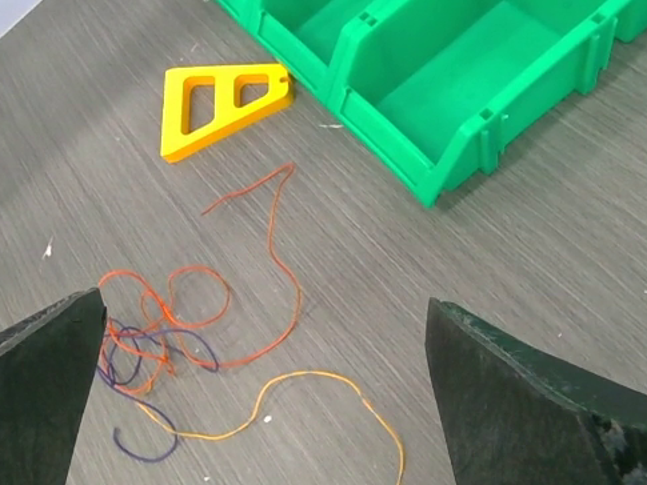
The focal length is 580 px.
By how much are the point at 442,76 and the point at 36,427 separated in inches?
16.90

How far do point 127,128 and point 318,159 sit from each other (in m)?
0.209

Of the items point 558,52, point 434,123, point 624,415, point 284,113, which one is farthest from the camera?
point 284,113

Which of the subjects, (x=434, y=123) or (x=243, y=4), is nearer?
(x=434, y=123)

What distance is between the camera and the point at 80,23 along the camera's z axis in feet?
2.095

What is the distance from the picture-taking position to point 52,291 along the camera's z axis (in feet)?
1.682

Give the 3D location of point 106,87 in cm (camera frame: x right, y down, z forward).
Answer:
(-22.9, -16.4, 58.8)

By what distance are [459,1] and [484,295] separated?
223mm

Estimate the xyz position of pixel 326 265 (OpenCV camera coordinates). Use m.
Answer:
(0.001, 0.018, 0.444)

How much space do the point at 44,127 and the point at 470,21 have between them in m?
0.436

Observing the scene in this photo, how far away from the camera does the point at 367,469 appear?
383mm

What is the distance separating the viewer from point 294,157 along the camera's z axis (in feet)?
1.600

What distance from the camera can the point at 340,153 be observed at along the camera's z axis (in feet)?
1.562

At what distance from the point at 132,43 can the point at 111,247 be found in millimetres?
235

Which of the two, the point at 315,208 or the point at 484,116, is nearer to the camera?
the point at 484,116

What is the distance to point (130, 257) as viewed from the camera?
1.640 feet

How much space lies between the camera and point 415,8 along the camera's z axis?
0.422 metres

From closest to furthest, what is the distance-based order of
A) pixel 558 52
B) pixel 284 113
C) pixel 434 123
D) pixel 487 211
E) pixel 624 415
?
pixel 624 415
pixel 558 52
pixel 487 211
pixel 434 123
pixel 284 113

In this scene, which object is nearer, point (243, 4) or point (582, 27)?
point (582, 27)

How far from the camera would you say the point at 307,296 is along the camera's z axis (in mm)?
440

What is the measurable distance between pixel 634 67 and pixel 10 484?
466mm

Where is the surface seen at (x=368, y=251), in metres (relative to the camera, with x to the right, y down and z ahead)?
(0.033, 0.006, 0.439)

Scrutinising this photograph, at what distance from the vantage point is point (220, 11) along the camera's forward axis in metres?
0.577
